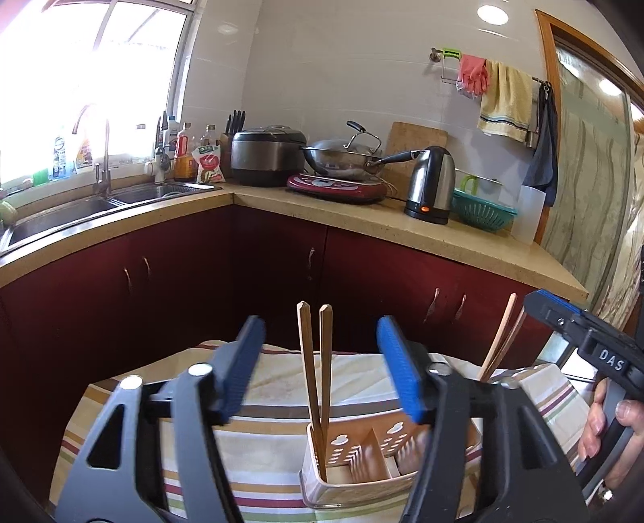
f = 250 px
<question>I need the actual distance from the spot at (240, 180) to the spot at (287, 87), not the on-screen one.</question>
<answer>70.2 centimetres</answer>
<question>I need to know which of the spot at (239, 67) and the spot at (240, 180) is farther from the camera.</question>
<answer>the spot at (239, 67)</answer>
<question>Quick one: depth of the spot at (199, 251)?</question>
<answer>70.7 centimetres</answer>
